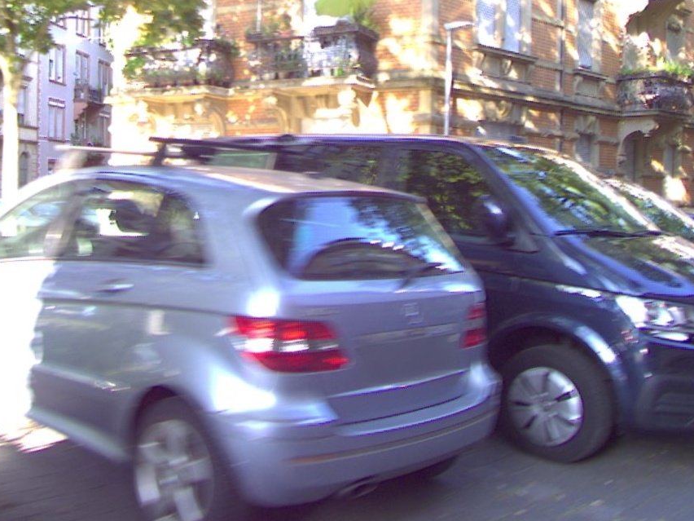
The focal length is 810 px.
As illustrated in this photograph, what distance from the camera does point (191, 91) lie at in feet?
58.7

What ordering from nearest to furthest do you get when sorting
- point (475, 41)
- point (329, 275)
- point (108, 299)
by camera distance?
point (329, 275) → point (108, 299) → point (475, 41)

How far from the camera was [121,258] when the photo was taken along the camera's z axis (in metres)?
3.76

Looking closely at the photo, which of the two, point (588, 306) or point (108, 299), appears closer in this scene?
point (108, 299)

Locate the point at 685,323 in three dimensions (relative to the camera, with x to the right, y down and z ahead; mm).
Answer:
(1815, 317, 4820)

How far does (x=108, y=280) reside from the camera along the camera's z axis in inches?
147

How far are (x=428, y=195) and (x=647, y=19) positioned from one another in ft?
74.3

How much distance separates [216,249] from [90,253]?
3.05 feet

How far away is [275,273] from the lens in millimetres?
3145

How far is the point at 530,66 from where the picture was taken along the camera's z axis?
63.3ft

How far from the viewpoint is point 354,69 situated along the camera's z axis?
55.7ft

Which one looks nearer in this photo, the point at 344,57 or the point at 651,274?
the point at 651,274

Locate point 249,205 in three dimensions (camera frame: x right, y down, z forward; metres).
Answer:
(-0.42, -0.22, 3.41)

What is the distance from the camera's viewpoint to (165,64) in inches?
744

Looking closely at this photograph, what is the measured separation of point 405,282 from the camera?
3601 millimetres

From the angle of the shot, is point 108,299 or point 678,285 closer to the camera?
point 108,299

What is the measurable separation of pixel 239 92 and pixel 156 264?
15269mm

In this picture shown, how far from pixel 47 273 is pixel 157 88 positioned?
1456cm

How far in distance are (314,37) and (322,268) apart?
589 inches

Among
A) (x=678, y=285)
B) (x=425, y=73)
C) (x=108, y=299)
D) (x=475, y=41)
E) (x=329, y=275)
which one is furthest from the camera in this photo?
(x=475, y=41)

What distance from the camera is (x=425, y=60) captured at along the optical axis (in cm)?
1662

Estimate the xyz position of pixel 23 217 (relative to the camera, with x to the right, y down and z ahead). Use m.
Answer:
(-1.91, -0.24, 4.54)

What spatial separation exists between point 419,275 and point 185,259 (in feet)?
3.46
